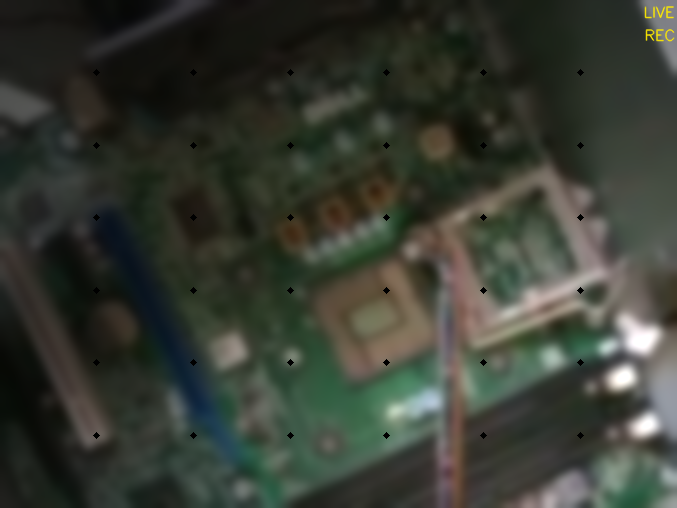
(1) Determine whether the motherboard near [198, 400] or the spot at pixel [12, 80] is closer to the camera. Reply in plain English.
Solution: I'd say the spot at pixel [12, 80].
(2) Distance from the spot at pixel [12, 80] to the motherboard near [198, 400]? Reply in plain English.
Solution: They're about 13.7 cm apart.
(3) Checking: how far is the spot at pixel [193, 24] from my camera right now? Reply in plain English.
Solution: It's about 23.9 cm away.
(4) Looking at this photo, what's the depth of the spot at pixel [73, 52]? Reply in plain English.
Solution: 30.5 cm, roughly.
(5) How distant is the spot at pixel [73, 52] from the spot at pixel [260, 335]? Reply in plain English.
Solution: That's roughly 12.8 cm.
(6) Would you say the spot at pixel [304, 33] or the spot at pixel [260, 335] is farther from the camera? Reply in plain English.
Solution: It's the spot at pixel [260, 335].
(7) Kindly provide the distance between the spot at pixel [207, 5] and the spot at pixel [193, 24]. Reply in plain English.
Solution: Approximately 1.1 cm.
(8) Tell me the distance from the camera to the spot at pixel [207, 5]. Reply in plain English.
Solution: Approximately 22.9 cm.
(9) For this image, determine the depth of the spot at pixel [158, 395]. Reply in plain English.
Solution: The camera is 36.8 cm from the spot at pixel [158, 395].
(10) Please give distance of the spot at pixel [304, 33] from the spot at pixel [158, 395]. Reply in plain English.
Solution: Close to 15.7 cm.
